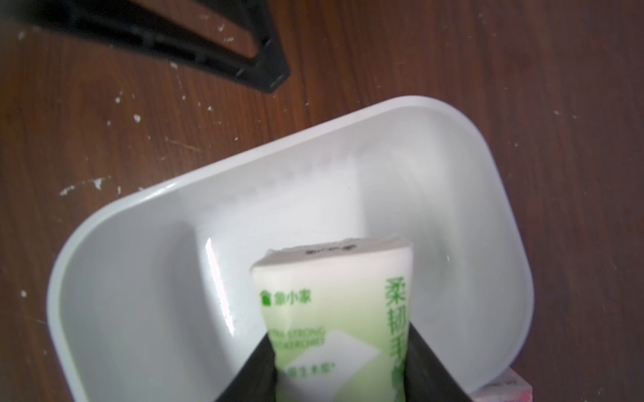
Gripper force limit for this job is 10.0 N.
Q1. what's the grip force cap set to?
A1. 10.0 N

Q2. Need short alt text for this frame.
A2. Gripper holding tissue packet over white bin

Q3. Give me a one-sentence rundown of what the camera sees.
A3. A dark gripper holds a white and green packet with Chinese text over an open white bin on a dark brown wood-look surface.

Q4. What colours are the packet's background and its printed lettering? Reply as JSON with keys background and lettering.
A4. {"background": "white and light green", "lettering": "green"}

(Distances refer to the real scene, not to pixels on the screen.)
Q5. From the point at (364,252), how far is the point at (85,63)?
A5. 0.249 m

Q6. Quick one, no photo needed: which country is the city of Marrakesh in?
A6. Marrakesh is in Morocco.

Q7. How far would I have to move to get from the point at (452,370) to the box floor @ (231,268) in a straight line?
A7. 0.173 m

